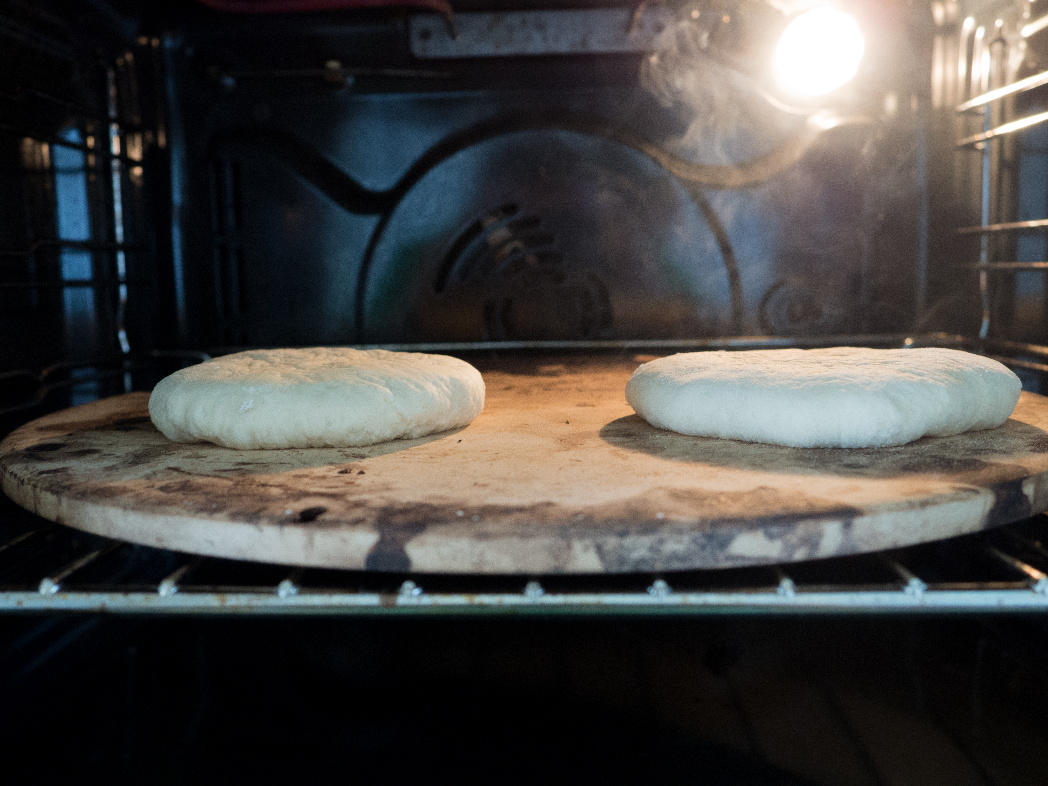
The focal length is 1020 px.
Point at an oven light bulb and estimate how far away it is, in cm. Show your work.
Position in the image: (819, 51)
Endpoints: (783, 85), (854, 20)
Span in the image = √((854 - 783)² + (85 - 20)²) = 96 px
Real span ≈ 4.5 cm
Distance from the camera = focal length × real span / span in the image = 1020 × 4.5 / 96 = 47.8 cm
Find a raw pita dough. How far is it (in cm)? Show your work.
Position in the image: (824, 394)
Endpoints: (626, 394), (1019, 391)
Span in the image = √((1019 - 626)² + (394 - 391)²) = 393 px
Real span ≈ 13.4 cm
Distance from the camera = focal length × real span / span in the image = 1020 × 13.4 / 393 = 34.8 cm
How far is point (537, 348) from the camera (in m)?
0.526
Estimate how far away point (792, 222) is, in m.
0.525
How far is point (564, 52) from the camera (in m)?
0.503
